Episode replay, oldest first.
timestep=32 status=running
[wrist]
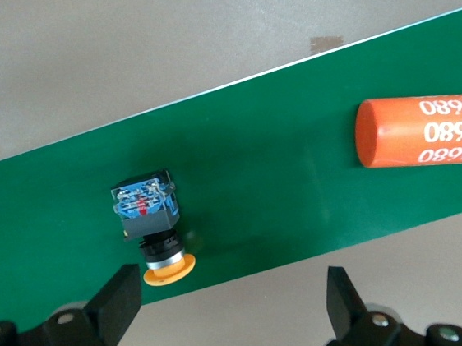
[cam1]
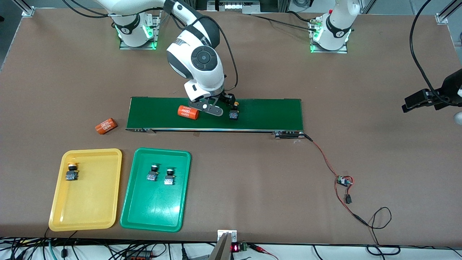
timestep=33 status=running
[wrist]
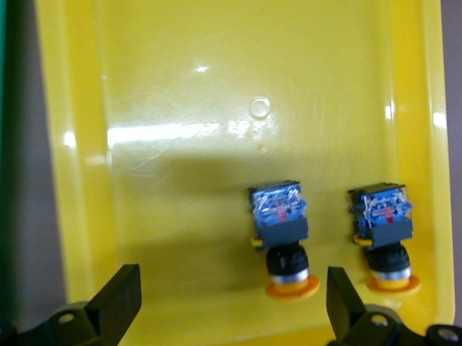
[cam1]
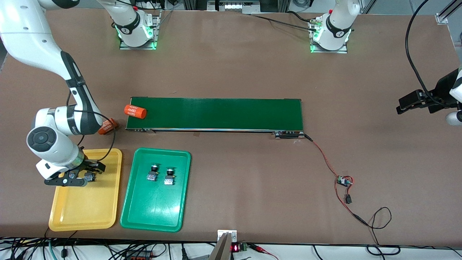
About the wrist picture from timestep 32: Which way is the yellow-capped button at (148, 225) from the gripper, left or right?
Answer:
left
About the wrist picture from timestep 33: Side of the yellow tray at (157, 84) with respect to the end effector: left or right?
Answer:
left
